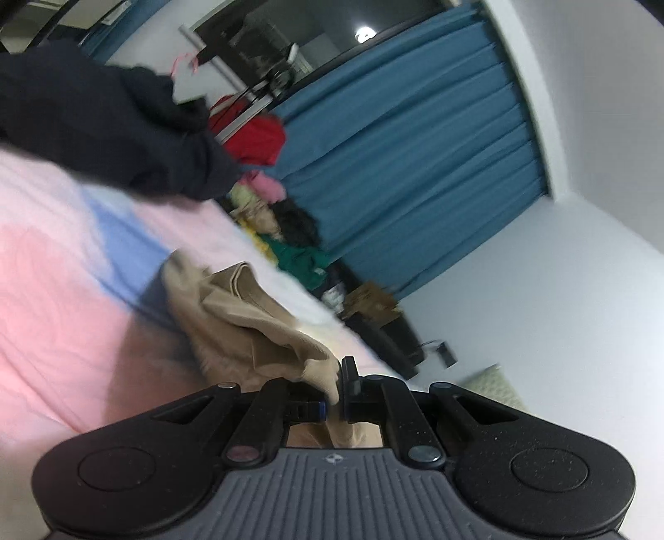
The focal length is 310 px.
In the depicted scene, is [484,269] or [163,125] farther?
[484,269]

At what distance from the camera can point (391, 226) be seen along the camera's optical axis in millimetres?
2075

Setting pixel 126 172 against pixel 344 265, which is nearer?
pixel 126 172

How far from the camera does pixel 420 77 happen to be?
1563 millimetres

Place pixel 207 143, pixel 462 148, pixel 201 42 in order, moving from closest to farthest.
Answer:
pixel 207 143 → pixel 201 42 → pixel 462 148

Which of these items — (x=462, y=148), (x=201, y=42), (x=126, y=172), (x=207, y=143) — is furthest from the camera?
(x=462, y=148)

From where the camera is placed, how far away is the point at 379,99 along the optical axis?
160.8 cm

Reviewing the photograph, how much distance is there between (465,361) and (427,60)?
79.86 inches

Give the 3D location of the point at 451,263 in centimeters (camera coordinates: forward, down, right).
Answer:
(234.0, -18.1, 93.8)

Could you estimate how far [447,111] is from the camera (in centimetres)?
172.7

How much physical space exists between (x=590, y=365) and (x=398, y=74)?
2.20 m

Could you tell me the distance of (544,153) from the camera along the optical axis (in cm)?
192.1

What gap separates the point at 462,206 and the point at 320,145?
3.753ft

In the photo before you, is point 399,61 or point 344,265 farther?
point 344,265

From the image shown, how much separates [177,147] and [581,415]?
2.20m

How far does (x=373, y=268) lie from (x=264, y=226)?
1016 mm

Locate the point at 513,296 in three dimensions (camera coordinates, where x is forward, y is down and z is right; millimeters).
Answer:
(1953, 81, 1294)

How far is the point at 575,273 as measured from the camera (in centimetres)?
176.1

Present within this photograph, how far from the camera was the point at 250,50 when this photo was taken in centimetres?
156.4

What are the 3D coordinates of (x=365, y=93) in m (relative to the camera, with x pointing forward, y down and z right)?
(1.578, -1.158, 0.184)

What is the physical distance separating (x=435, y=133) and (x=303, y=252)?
119.3 centimetres

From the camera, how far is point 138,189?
0.43 meters

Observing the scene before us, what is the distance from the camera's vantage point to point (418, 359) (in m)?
2.06
